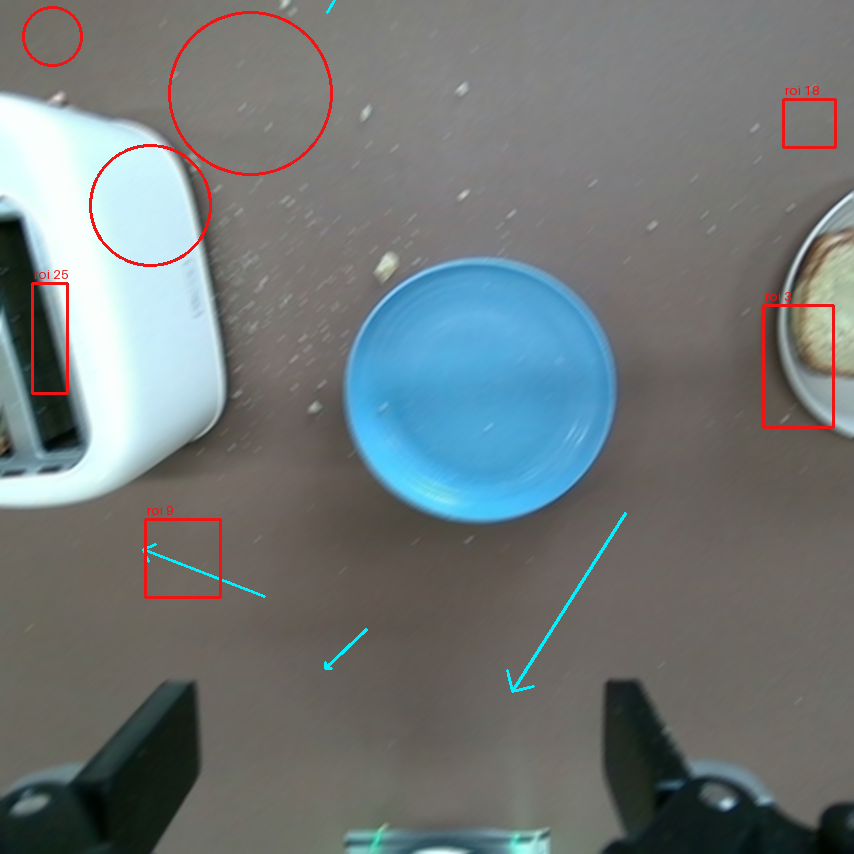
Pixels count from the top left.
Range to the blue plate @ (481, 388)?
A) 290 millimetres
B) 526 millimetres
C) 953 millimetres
B
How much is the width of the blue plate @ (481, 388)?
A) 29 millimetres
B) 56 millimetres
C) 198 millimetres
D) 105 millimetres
C
